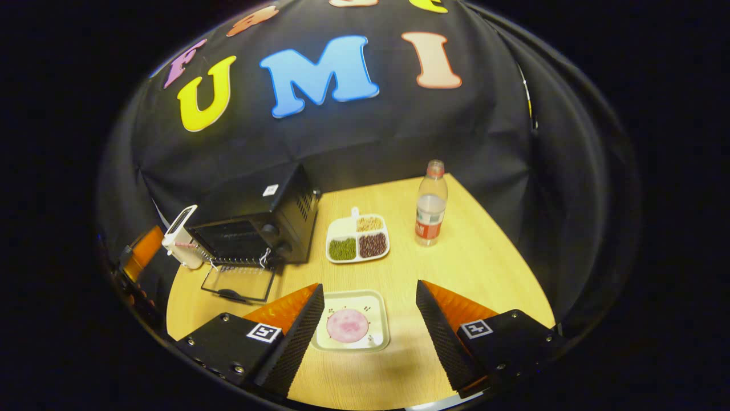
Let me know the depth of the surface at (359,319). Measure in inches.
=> 10.8
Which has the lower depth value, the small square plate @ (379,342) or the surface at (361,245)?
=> small square plate @ (379,342)
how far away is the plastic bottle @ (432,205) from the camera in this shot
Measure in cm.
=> 32.2
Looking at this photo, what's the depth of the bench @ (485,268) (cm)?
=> 31.3
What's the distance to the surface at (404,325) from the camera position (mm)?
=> 256
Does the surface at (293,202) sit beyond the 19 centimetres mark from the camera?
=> yes
